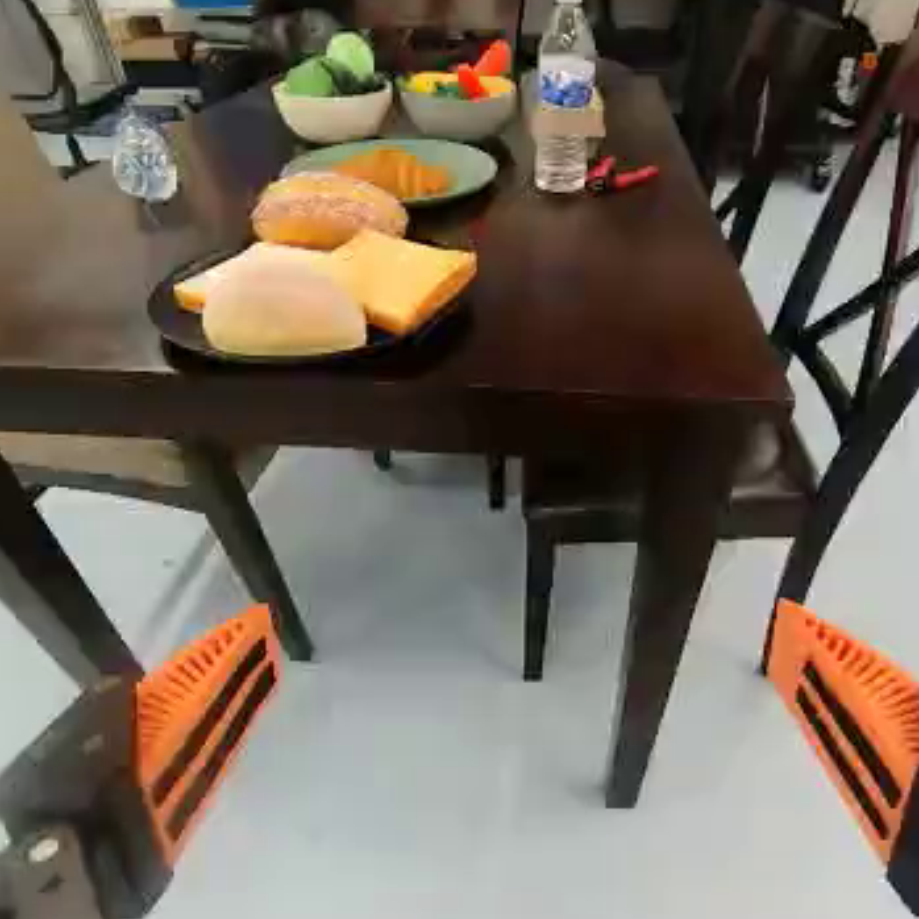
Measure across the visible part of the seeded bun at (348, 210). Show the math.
Actual size ~ 13.1 cm
Edges: (254, 210), (404, 210)
Apparent size = 404 - 254 = 150 px
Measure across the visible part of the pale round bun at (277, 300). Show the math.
Actual size ~ 9.8 cm
Edges: (204, 300), (356, 300)
Apparent size = 356 - 204 = 152 px
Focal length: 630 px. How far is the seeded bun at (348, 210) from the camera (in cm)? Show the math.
Depth = focal length * actual size / apparent size = 630 * 13.1 / 150 = 55.0 cm
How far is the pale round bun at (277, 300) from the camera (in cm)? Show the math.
Depth = focal length * actual size / apparent size = 630 * 9.8 / 152 = 40.6 cm
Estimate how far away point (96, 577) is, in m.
1.173
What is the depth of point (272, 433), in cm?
46.9
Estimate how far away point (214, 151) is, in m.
0.874
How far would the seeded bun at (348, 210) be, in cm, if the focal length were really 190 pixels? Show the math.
Depth = focal length * actual size / apparent size = 190 * 13.1 / 150 = 16.6 cm
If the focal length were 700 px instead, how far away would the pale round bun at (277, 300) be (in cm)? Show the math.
Depth = focal length * actual size / apparent size = 700 * 9.8 / 152 = 45.1 cm
